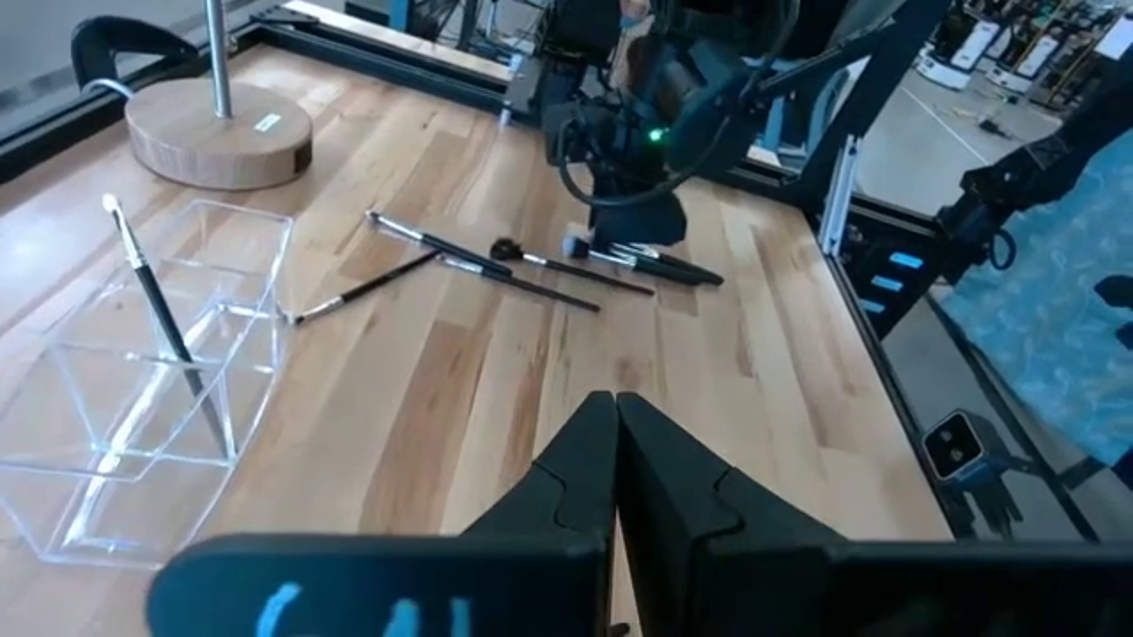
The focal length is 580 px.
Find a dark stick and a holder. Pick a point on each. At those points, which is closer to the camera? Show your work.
Dark stick: pixel (324, 308), depth: about 41.2 cm
Holder: pixel (115, 460), depth: about 29.6 cm
Compare the depths: 29.6 < 41.2
Closer: holder
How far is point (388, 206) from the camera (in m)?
0.53
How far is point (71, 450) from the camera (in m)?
0.29
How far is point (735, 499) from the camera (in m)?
0.07
